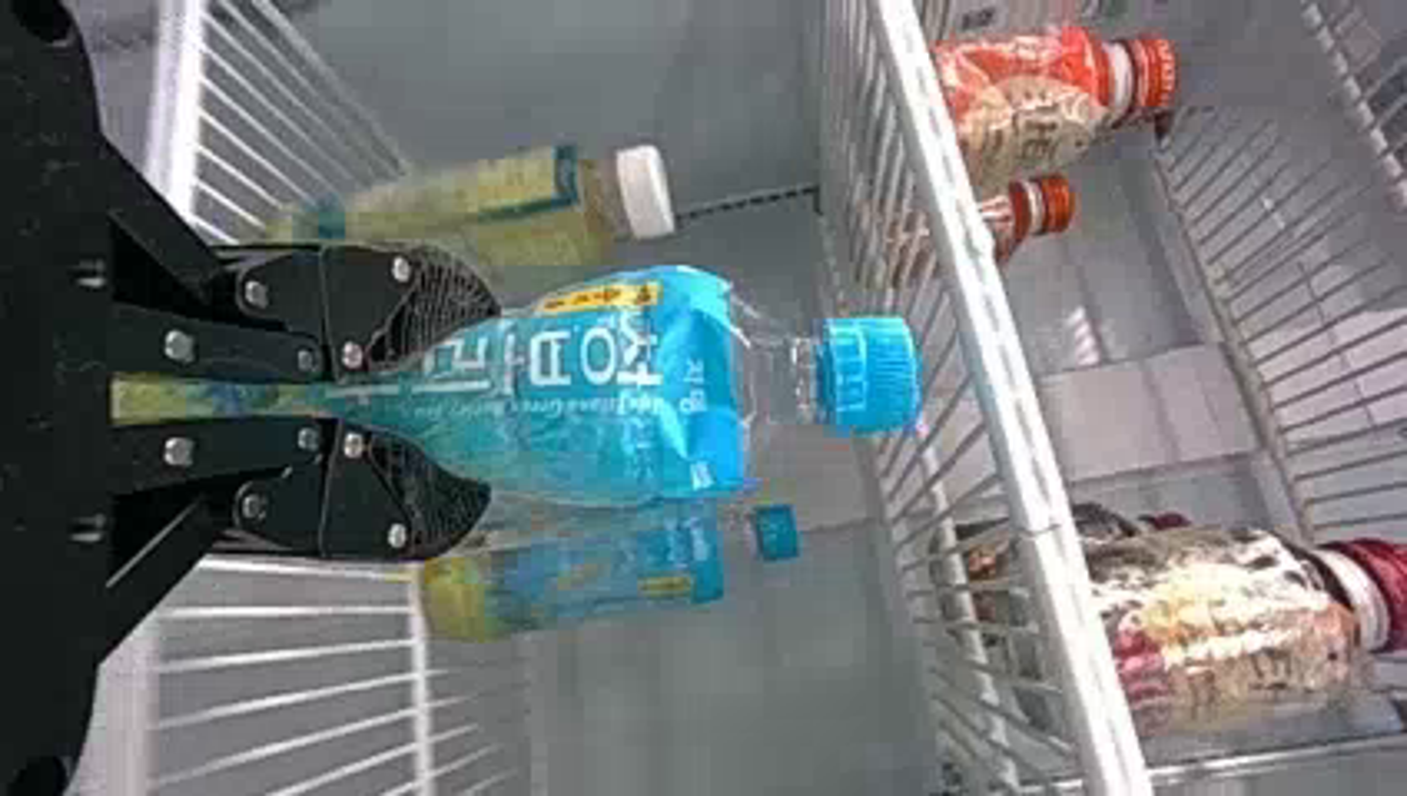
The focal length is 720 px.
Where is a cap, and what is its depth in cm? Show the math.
Pixel: (642, 177)
Endpoints: (635, 146), (654, 237)
Apparent span = √((654 − 635)² + (237 − 146)²) = 93 px
Real span ≈ 4.0 cm
Distance = focal length × real span / apparent span = 720 × 4.0 / 93 = 31.0 cm
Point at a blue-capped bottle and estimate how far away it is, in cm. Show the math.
Pixel: (612, 562)
Endpoints: (423, 591), (796, 526)
Apparent span = √((796 − 423)² + (591 − 526)²) = 379 px
Real span ≈ 20.3 cm
Distance = focal length × real span / apparent span = 720 × 20.3 / 379 = 38.6 cm
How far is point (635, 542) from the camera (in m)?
0.383
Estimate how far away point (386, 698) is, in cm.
53.3
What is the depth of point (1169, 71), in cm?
31.9
